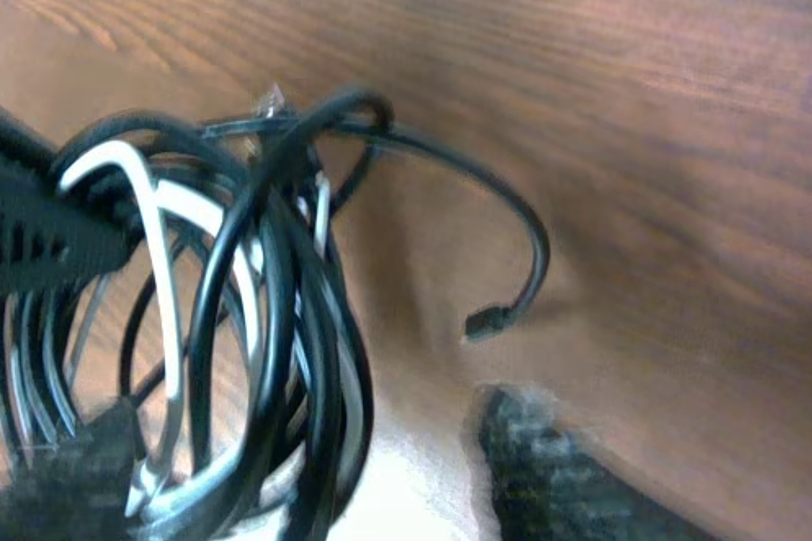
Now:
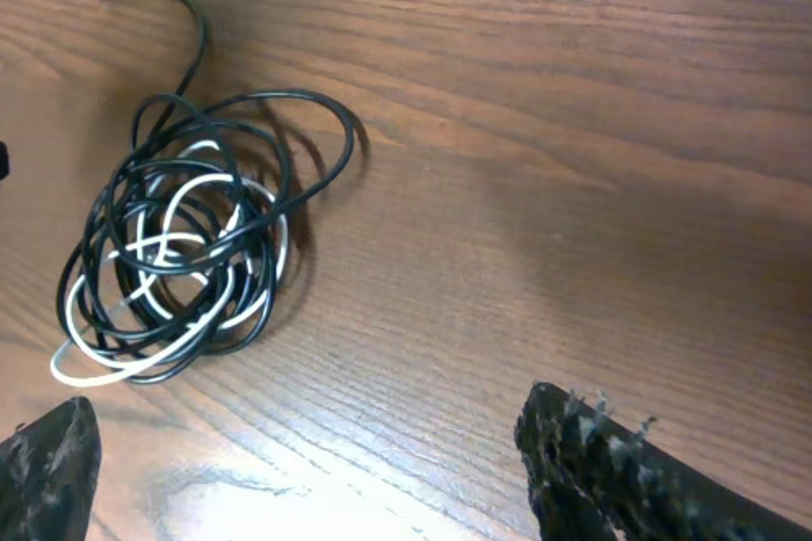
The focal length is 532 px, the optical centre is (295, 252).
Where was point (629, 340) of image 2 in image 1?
[783, 509]
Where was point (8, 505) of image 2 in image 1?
on the gripper
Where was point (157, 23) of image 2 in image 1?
[277, 31]
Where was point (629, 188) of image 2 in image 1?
[811, 322]
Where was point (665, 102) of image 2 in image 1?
out of view
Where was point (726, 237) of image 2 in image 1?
out of view
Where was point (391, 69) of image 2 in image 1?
[528, 125]
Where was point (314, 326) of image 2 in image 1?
[392, 392]
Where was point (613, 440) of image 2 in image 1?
on the gripper
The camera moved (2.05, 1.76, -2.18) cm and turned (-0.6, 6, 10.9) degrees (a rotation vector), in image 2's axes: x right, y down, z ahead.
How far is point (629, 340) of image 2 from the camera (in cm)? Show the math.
Same point in image 1: (783, 509)
Lens distortion: small
Corrected for the turn = (783, 509) rotated by (0.6, -6, -10.9) degrees = (722, 397)
Disparity in x = 722 - 629 = 93 px
Pixels from centre = 722 - 295 = 427 px
Depth = (focal length * move right - pixels from centre * move ahead) / disparity = (532 * 2.05 - 427 * (-2.18)) / 93 = (1090.6 - (-930.86)) / 93 = 2021.46 / 93 = 21.7 cm
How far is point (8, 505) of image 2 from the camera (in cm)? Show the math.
Same point in image 1: it moves with the camera, so can't triangulate
Depth ≈ 7.2 cm
